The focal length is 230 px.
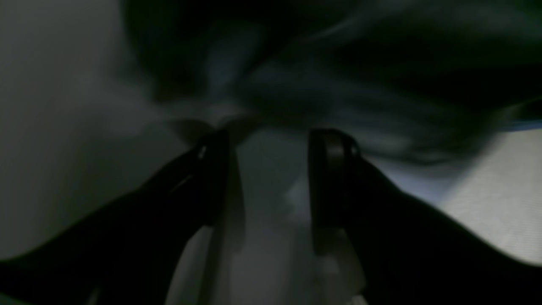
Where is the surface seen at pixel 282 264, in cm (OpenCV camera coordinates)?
(0.3, 5.5, 11.5)

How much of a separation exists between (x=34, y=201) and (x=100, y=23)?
86mm

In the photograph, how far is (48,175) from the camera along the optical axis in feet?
0.338

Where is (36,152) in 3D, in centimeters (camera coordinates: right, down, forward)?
(-10.8, -0.1, 10.2)

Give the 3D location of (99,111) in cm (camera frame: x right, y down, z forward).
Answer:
(-8.0, -2.0, 10.4)

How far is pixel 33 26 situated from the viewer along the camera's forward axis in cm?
9.7

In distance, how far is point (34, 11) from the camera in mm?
98

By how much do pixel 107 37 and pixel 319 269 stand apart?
0.149 metres

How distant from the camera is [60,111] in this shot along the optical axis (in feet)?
0.334

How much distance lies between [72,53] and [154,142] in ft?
0.172

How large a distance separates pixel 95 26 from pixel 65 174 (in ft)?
0.224

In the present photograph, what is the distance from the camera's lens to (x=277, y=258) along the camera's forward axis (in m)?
0.115

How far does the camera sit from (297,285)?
11.7 cm

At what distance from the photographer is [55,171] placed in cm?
10.3

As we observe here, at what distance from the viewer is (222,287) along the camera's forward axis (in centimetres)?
11.4

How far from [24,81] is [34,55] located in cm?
1.3

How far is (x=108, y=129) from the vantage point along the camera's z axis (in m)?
0.105

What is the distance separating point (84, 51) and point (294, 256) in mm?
137
